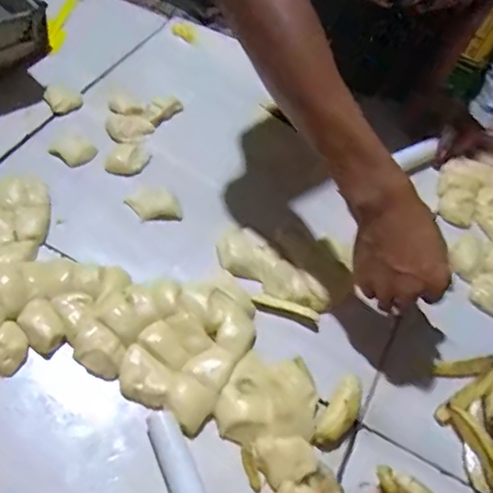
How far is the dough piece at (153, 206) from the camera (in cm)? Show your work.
Edges: (124, 202), (179, 201)
Real size ≈ 6.5 cm
Apparent size = √((179 − 124)² + (202 − 201)²) = 55 px
Focal length ≈ 510 px
Distance from the camera = focal length × real size / apparent size = 510 × 6.5 / 55 = 60.3 cm
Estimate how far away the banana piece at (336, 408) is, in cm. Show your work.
Edges: (360, 381), (315, 445)
Real size ≈ 7.1 cm
Apparent size = √((360 − 315)² + (445 − 381)²) = 78 px
Distance from the camera = focal length × real size / apparent size = 510 × 7.1 / 78 = 46.4 cm
